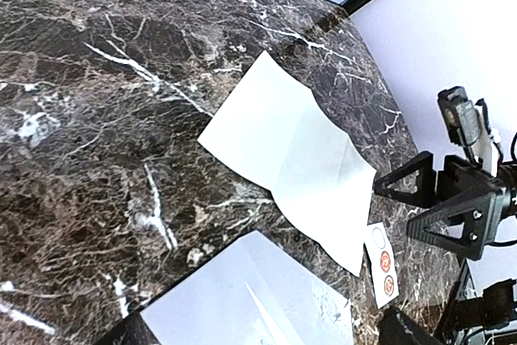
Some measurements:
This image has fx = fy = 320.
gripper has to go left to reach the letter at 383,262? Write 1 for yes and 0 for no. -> 0
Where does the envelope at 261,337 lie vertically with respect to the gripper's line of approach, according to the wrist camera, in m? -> down by 0.151 meters
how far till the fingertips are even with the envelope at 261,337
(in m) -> ~0.101 meters
